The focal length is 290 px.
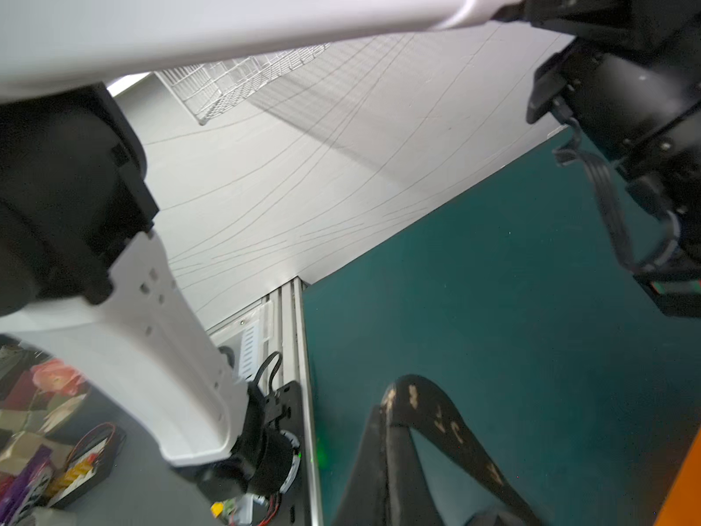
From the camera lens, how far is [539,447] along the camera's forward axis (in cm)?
27.2

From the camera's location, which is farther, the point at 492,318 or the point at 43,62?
the point at 492,318

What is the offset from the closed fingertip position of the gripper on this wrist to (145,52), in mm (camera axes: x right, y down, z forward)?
(-72, -109, 1)

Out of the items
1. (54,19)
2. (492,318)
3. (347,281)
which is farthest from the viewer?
(347,281)

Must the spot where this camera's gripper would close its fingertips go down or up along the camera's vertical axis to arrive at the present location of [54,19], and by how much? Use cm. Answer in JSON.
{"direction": "up", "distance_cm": 11.2}

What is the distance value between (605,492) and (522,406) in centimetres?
8.4

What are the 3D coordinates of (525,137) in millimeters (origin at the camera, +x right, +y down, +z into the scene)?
(345, -231, 538)

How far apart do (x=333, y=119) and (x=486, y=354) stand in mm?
391

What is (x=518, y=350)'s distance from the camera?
334 mm

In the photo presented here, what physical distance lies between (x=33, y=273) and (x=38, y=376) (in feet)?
1.898

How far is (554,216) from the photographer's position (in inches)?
16.57

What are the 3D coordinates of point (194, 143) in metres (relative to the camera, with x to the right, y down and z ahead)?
(-0.225, -0.165, 0.454)

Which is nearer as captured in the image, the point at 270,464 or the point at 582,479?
the point at 582,479

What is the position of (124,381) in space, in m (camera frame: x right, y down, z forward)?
(-0.144, 0.071, 0.210)

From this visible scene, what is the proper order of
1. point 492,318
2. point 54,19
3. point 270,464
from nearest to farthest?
point 54,19
point 270,464
point 492,318

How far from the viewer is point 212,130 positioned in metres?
0.448

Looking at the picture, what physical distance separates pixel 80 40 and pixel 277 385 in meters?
0.455

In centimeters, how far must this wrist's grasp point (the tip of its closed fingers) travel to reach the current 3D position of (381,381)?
32.0

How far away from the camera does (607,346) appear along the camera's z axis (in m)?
0.291

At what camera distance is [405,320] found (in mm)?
438

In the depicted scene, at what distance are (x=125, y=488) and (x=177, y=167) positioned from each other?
466 millimetres

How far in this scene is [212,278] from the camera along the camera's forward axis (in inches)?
23.34

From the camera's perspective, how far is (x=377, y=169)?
0.526 metres

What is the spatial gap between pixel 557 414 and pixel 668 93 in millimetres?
280

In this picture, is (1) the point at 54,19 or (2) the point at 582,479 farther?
(2) the point at 582,479

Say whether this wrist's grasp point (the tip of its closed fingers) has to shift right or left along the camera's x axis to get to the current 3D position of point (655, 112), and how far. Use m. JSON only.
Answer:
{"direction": "right", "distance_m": 0.125}

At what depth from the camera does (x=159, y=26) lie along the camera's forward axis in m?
0.092
